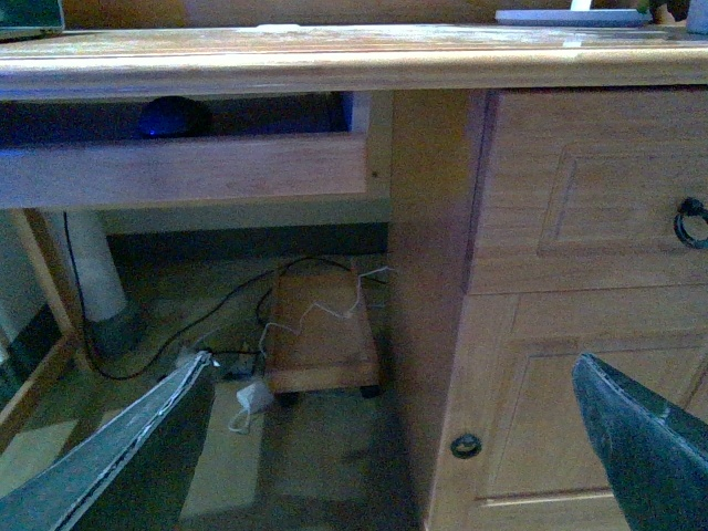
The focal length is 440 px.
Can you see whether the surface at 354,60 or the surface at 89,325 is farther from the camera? the surface at 89,325
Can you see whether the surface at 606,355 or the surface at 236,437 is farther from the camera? the surface at 236,437
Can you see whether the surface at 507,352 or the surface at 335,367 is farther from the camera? the surface at 335,367
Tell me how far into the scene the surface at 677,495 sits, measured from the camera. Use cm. 7.3 centimetres
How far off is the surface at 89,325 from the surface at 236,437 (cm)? 55.2 centimetres
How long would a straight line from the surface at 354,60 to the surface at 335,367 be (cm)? 80.1 centimetres
